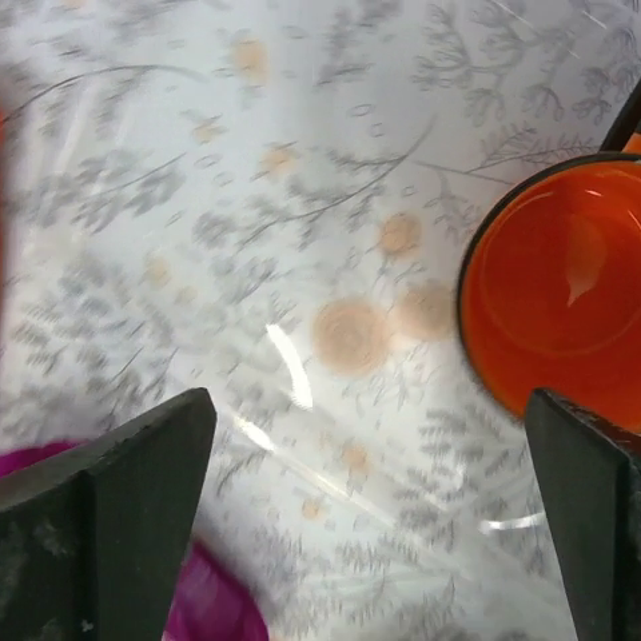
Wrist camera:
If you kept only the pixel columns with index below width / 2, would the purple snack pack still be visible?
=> Yes
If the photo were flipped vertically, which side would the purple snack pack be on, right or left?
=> Left
